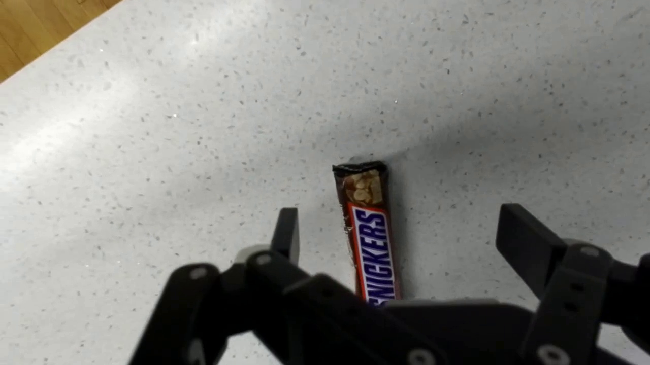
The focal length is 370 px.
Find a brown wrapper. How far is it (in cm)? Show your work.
Pixel: (359, 178)
Edges: (348, 236), (390, 228)
Size in the image = sqrt((390 - 348)**2 + (236 - 228)**2) = 43 px
Actual size ~ 2.7 cm
Depth = focal length * actual size / size in the image = 370 * 2.7 / 43 = 23.2 cm
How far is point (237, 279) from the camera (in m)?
0.11
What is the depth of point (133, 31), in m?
0.22
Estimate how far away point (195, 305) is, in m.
0.09
